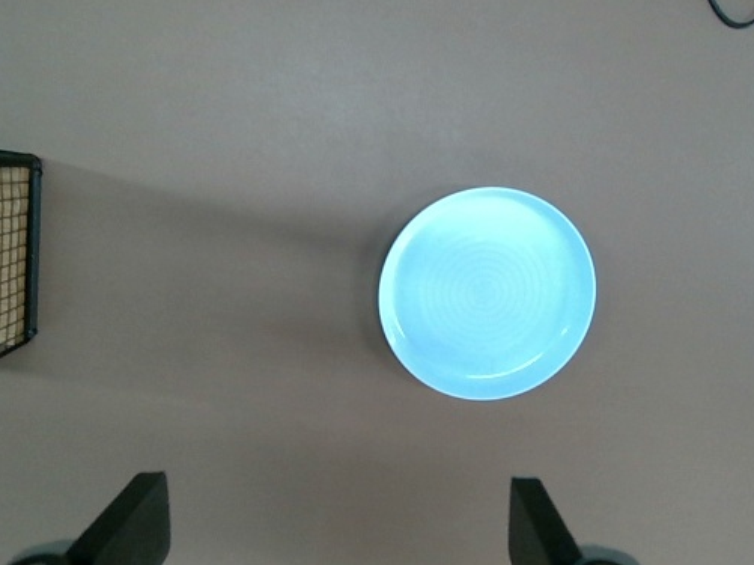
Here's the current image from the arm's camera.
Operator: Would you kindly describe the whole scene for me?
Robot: A pale blue plate rests on a plain greyish surface, with a shadow stretching out to its left. Part of a dark-framed item with a tan grid pattern shows at the left edge, and a bit of dark cable is in the top right corner. Two dark gripper fingers are visible at the bottom.
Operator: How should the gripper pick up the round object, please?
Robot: Grip it gently by the rim and keep it level as you lift.
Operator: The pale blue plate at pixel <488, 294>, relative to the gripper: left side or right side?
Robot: right
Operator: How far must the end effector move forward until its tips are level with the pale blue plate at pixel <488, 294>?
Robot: approximately 349 millimeters
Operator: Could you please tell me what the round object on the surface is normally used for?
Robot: Serving or holding food.
